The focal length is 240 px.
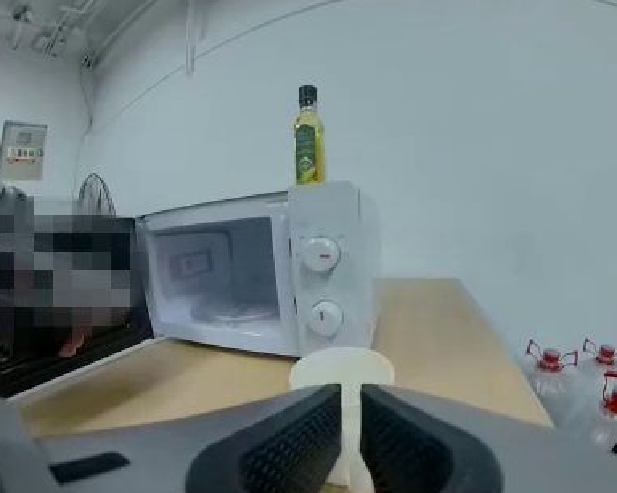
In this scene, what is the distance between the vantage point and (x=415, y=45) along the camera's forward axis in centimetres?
79.8

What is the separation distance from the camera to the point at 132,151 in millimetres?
1631

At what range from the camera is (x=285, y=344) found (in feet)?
1.097

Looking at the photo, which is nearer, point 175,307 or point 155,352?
point 155,352

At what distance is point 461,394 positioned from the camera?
8.68 inches

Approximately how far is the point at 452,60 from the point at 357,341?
1.111 m

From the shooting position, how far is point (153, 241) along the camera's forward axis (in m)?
0.440

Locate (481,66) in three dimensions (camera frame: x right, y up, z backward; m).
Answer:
(0.647, 0.735, -0.694)

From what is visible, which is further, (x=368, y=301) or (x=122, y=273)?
(x=122, y=273)

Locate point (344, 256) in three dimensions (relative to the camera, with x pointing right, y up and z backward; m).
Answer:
(0.039, -0.010, -0.261)

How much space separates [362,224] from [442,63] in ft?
3.231

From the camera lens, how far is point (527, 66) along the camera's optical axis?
23.92 inches

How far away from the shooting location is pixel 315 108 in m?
0.401

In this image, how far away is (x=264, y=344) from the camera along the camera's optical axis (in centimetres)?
34.8

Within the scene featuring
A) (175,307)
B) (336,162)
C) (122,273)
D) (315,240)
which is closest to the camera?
(315,240)

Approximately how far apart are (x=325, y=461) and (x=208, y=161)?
143.0 centimetres

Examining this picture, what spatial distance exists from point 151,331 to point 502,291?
1.074 metres

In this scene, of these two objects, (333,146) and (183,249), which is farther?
(333,146)

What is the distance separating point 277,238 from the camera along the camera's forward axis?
12.90 inches

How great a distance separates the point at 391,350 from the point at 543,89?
3.709 ft

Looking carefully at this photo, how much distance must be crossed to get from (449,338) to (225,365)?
379 mm

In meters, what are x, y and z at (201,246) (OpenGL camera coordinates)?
(-0.265, 0.002, -0.593)

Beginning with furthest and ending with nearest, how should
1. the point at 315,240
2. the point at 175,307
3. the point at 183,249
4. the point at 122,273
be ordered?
the point at 183,249 → the point at 175,307 → the point at 122,273 → the point at 315,240
